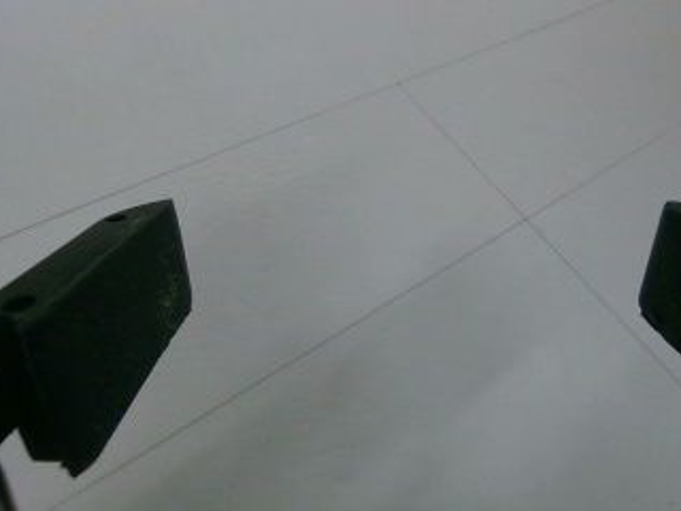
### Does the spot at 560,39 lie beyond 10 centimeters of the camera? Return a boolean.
True

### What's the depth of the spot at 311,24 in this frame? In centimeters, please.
Roughly 24 centimeters.

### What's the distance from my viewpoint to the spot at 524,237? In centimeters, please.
Somewhere near 18 centimeters.

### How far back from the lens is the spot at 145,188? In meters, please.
Close to 0.19 meters.

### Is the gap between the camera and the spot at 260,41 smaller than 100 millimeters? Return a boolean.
False

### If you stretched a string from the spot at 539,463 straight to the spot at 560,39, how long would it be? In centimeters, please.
roughly 23 centimeters

